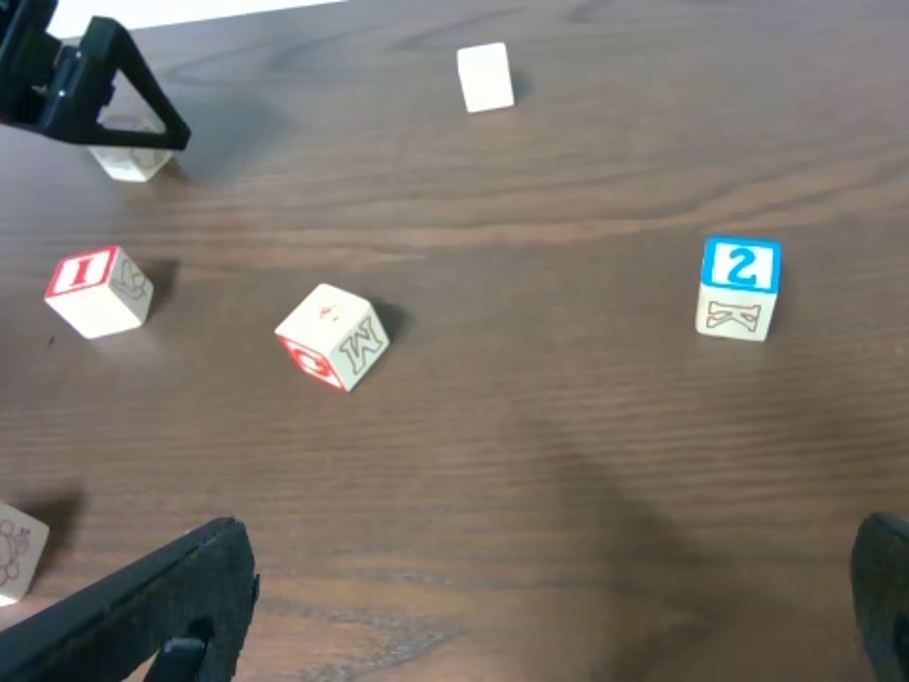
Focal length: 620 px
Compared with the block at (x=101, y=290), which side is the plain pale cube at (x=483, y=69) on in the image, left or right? right
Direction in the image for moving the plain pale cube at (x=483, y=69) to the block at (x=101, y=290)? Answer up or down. down
